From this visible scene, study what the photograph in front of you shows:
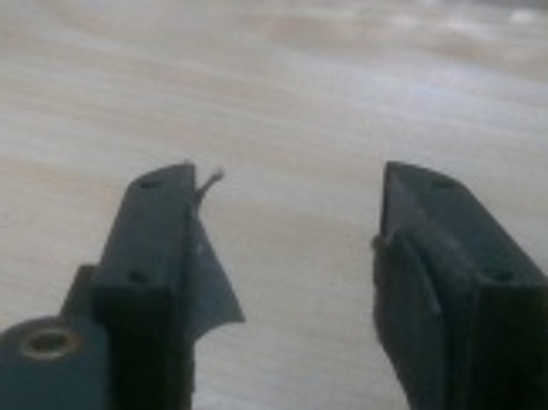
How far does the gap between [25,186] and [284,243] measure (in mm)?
65

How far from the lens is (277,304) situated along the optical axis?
0.468 ft

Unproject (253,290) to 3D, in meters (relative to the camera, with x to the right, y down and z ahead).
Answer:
(-0.004, 0.017, 0.145)

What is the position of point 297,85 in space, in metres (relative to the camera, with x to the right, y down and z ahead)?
(0.006, -0.031, 0.188)

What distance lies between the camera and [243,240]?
0.154m

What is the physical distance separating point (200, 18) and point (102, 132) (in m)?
0.052

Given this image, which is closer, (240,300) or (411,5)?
(240,300)

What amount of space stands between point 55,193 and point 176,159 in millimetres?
29

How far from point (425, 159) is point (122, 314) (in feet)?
0.355

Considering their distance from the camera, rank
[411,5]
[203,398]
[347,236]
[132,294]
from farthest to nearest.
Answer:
[411,5], [347,236], [203,398], [132,294]

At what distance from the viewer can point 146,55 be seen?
203 mm

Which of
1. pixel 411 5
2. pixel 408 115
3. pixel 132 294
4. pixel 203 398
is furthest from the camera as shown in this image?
pixel 411 5

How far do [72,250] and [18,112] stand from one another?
5.5cm

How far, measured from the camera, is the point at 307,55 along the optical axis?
0.196 m

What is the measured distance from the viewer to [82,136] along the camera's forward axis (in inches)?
7.13

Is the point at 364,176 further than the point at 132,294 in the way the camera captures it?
Yes

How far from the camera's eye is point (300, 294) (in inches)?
5.66

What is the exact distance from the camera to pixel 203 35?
207 mm

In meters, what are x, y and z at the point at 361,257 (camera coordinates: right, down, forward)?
(0.017, 0.010, 0.149)

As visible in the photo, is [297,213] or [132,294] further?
[297,213]

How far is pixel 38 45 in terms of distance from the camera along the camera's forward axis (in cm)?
21.1

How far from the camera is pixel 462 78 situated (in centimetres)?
18.4

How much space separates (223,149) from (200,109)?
0.017 m
